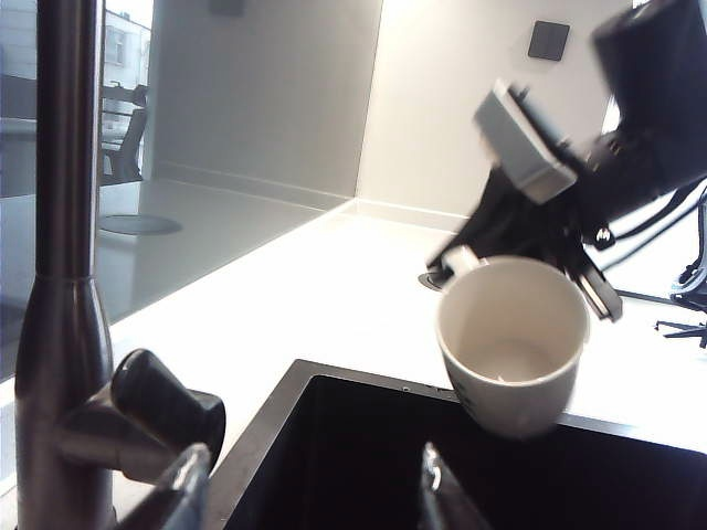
Taking depth into account, what's the distance between the spot at pixel x=401, y=451 and the spot at pixel x=654, y=490?
(A) 19 inches (B) 9 inches (C) 83 inches (D) 40 inches
B
Depth to the spot at pixel x=390, y=57, please.
(A) 35 inches (B) 74 inches (C) 51 inches
C
Work out which of the spot at pixel x=158, y=512 and the spot at pixel x=172, y=449 is closer to the camera.
(A) the spot at pixel x=158, y=512 (B) the spot at pixel x=172, y=449
A
camera to the spot at pixel x=401, y=451 distance pls
(A) 18 inches (B) 12 inches
A
Has the spot at pixel x=676, y=286 got more than 230 inches of space between it and the camera?
(A) No (B) Yes
A
Tell me the distance between the camera and the spot at pixel x=654, y=490.
(A) 18 inches (B) 34 inches
A
Has the spot at pixel x=446, y=430 got more than 8 inches of space between it and the camera?
(A) Yes (B) No
A
